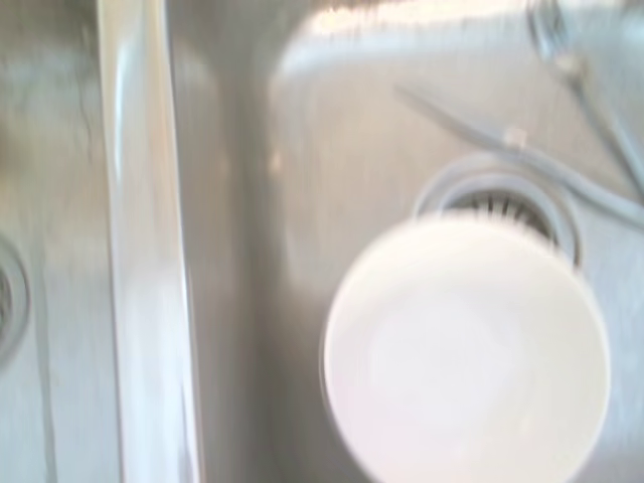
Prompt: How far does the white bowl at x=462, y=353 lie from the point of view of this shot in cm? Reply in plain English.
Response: Maybe 32.8 centimeters.

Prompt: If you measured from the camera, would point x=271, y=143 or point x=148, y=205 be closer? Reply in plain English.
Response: The closer one is point x=148, y=205.

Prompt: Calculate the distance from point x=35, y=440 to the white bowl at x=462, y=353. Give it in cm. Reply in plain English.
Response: About 30.0 centimeters.

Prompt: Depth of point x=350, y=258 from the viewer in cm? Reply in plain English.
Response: Roughly 43.6 centimeters from the viewpoint.

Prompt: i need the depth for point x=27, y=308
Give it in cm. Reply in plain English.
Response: Roughly 43.4 centimeters.

